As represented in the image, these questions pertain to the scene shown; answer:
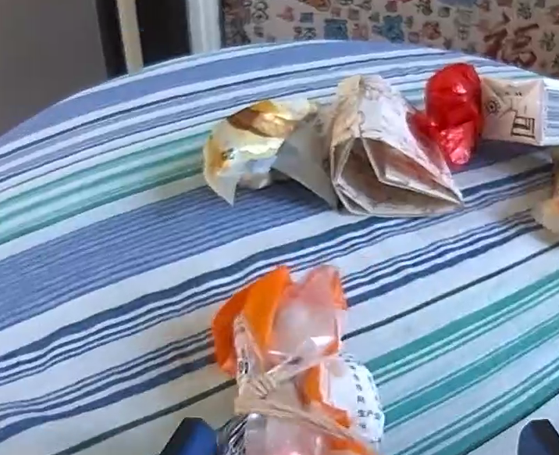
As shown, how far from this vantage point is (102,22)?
30.48 inches

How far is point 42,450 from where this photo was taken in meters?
0.141

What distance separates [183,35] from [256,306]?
2.504ft

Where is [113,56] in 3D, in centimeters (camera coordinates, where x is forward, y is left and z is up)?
(81.9, 31.4, 31.9)

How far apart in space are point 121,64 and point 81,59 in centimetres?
8.3

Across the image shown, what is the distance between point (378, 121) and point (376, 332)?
99mm

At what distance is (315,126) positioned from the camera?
230mm

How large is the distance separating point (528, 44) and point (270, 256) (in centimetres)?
83.1

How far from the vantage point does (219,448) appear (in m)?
0.113

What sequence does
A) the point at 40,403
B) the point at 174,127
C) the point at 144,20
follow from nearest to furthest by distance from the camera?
the point at 40,403, the point at 174,127, the point at 144,20

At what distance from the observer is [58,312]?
0.632 ft

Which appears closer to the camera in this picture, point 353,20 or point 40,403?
point 40,403

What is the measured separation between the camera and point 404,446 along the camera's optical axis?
0.441 feet

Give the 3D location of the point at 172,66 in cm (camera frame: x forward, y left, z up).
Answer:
(42.3, 10.2, 14.9)

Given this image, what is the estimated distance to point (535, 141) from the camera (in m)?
0.228

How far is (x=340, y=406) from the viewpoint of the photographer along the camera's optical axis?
115mm

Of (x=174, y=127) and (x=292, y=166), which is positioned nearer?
(x=292, y=166)
